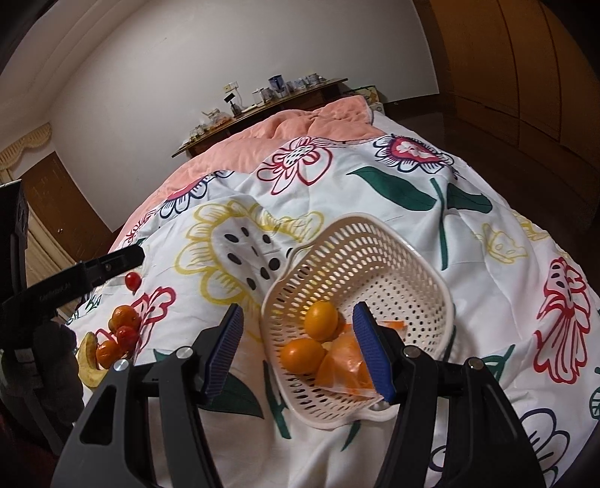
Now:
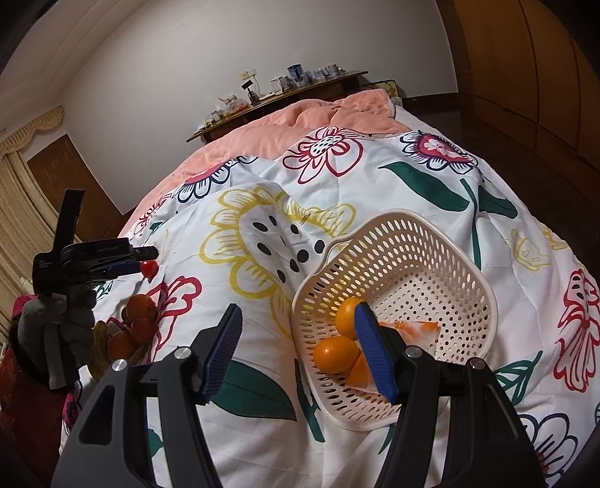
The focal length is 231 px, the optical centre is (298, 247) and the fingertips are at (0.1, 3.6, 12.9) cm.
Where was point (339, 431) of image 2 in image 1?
[307, 429]
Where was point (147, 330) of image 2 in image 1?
[132, 337]
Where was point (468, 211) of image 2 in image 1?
[435, 209]
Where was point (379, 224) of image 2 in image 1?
[338, 228]
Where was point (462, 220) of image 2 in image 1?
[428, 219]
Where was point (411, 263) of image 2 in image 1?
[376, 265]
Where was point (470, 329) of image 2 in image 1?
[436, 327]
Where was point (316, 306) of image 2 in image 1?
[286, 310]
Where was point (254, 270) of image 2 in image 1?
[224, 278]
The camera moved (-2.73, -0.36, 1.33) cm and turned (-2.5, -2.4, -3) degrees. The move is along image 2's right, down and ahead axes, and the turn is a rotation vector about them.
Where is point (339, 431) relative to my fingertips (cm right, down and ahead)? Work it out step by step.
Match in image 1: (307, 429)
Lens distortion: too large to triangulate
Depth ≈ 13.6 cm
Right of the camera ≈ 3.2 cm
Down from the camera ≈ 14.4 cm
From the fingertips = (right, down, depth) - fingertips = (3.2, 14.4, 13.6) - (0.1, 3.6, 12.9) = (3.1, 10.8, 0.7) cm
Would closing now pinch that exact spot? no
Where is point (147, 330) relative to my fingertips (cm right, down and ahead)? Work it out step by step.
Match in image 1: (132, 337)
Lens distortion: too large to triangulate
Depth ≈ 19.8 cm
Right of the camera ≈ -16.3 cm
Down from the camera ≈ 8.9 cm
From the fingertips = (right, down, depth) - fingertips = (-16.3, 8.9, 19.8) - (0.1, 3.6, 12.9) = (-16.4, 5.3, 6.9) cm
Would closing now pinch that exact spot? no
